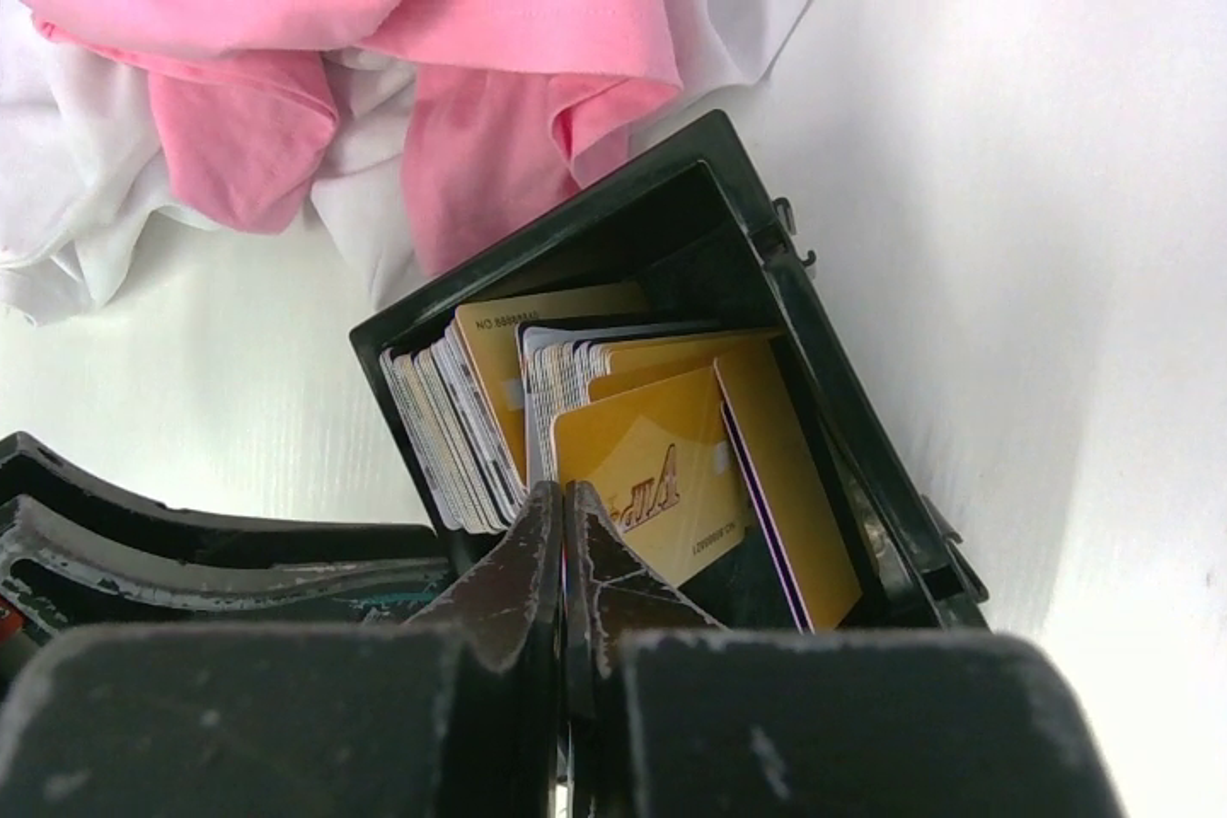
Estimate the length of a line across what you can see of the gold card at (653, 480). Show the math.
Physical size ≈ 5.1 cm
Edge pixels: (625, 392), (686, 578)
Size in pixels = √((686 - 625)² + (578 - 392)²) = 196 px
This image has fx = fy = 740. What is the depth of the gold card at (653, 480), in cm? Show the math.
Distance = focal length · physical size / size in pixels = 740 · 5.1 / 196 = 19.3 cm
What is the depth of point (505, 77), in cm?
24.2
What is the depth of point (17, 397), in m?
0.368
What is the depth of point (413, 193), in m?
0.252
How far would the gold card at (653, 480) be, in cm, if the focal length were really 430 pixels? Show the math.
Distance = focal length · physical size / size in pixels = 430 · 5.1 / 196 = 11.2 cm
